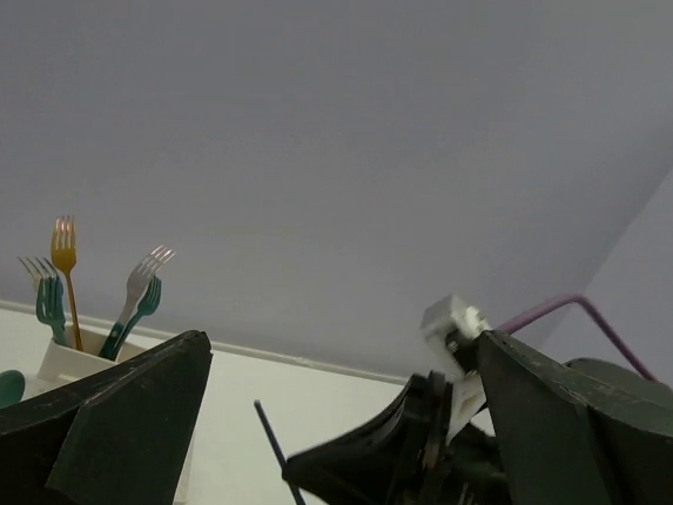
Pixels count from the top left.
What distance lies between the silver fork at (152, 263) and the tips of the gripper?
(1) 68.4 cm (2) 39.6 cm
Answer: (2)
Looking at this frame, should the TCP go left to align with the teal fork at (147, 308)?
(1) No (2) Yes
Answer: (2)
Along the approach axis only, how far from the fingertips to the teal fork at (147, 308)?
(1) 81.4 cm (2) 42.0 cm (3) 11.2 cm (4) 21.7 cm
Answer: (4)
